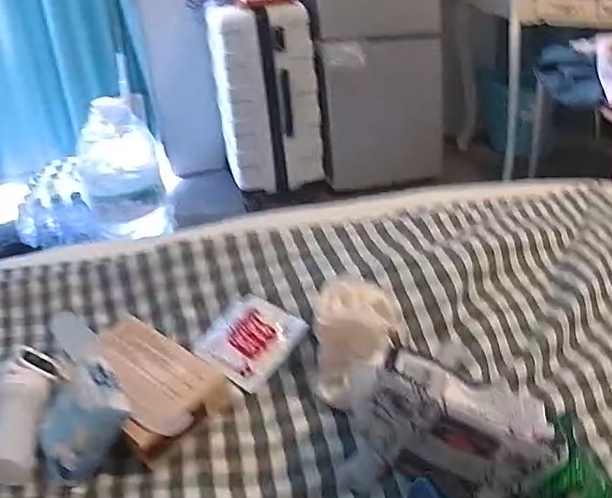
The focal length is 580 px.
Operator: quick check: the point at (83, 361) or the point at (246, 154) closer to cam?
Robot: point at (83, 361)
Operator: how much farther is the point at (306, 74) compared to the point at (11, 448)
(in meters)
Robot: 1.322
Operator: For this image, is the camera closer to the point at (109, 407) or not, when compared with the point at (329, 320)? Return a boolean.
Robot: true
Operator: Determine whether the point at (114, 163) is located at a distance greater than 0.8 meters from the camera. Return a boolean.
Robot: true
Operator: What's the distance between the point at (246, 154) and the point at (11, 448)? (in meters)
Robot: 1.469
